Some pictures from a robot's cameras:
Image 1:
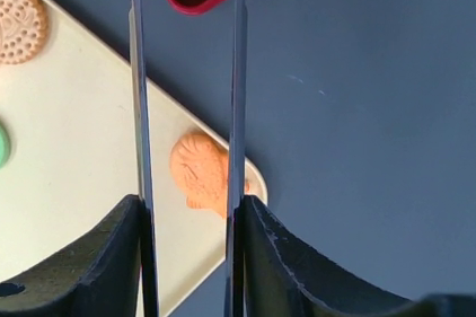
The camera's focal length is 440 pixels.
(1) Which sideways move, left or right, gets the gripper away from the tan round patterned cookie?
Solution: right
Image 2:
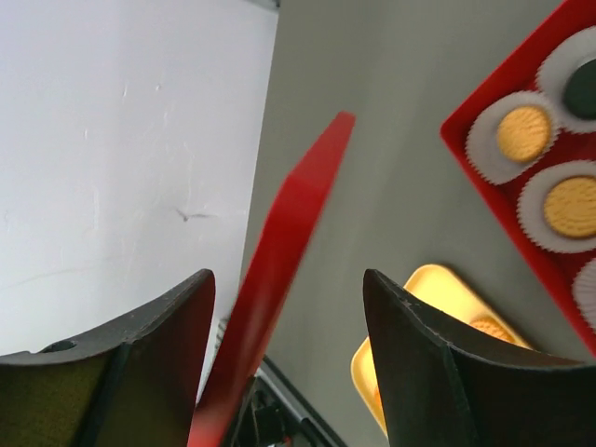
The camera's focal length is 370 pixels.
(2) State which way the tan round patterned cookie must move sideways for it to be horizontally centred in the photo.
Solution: left
